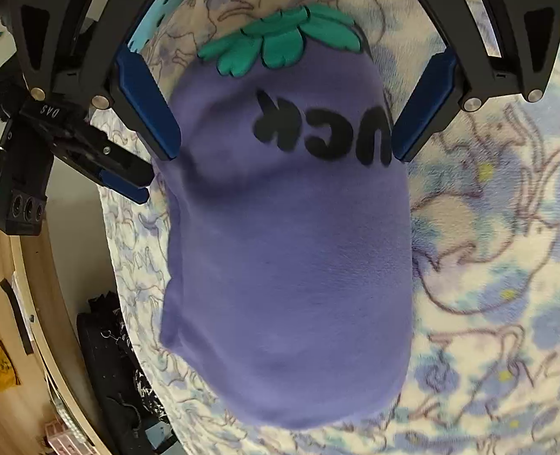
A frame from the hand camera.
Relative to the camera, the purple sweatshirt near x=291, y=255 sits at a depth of 120 mm.
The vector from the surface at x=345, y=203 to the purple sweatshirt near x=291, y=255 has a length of 34 mm.
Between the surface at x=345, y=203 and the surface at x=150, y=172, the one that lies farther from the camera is the surface at x=150, y=172.
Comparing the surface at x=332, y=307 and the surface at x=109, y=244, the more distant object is the surface at x=109, y=244.
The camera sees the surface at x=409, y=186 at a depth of 165 mm.
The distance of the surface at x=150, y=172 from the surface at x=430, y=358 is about 257 mm.
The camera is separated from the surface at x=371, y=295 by 120 mm.
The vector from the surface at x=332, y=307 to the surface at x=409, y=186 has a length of 105 mm.
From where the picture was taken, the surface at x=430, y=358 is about 167 mm away.
